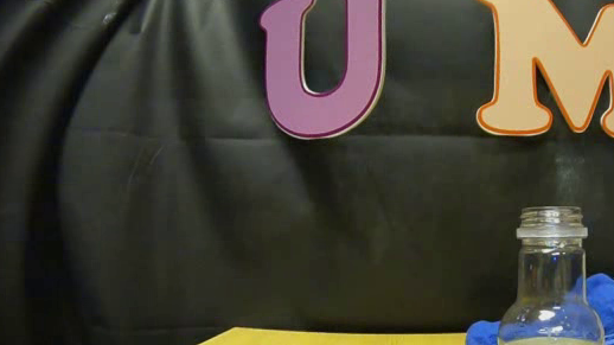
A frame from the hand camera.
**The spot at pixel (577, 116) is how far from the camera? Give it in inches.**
around 16.9 inches

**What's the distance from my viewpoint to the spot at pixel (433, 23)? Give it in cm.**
around 51.7 centimeters

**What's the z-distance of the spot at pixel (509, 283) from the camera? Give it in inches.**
around 17.5 inches

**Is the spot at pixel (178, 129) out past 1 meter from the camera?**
no

